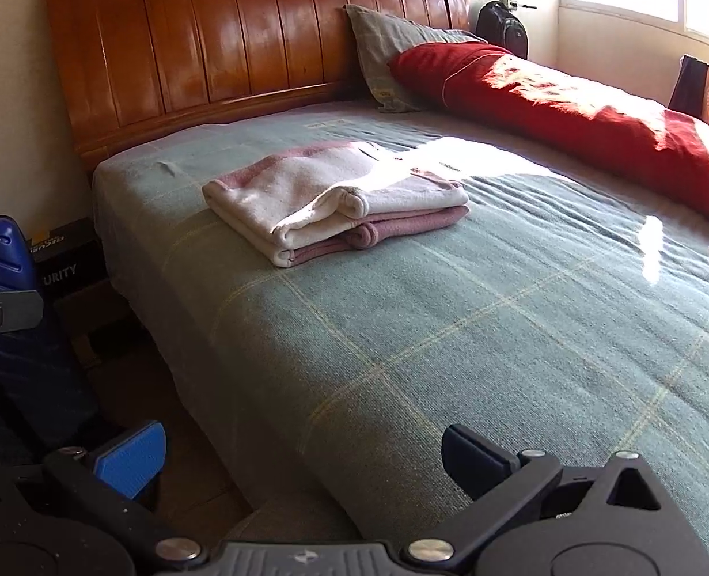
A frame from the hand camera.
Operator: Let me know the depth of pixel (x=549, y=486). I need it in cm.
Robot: around 7.8 cm
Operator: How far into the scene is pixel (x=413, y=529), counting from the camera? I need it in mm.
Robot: around 206 mm
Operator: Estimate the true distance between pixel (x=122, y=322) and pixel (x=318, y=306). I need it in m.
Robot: around 0.854 m
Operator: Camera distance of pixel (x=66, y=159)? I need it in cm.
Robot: around 91.1 cm
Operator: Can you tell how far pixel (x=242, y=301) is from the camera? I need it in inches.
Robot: around 14.5 in
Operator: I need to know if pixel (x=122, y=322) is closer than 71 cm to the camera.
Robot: no
